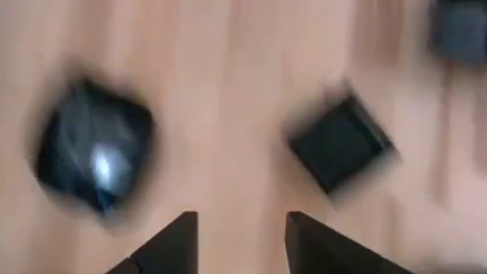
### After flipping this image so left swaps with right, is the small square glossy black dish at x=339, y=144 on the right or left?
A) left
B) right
A

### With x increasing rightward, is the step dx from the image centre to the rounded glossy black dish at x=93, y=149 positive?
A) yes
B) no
B

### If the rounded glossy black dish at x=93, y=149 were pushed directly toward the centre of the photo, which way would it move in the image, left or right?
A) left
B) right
B

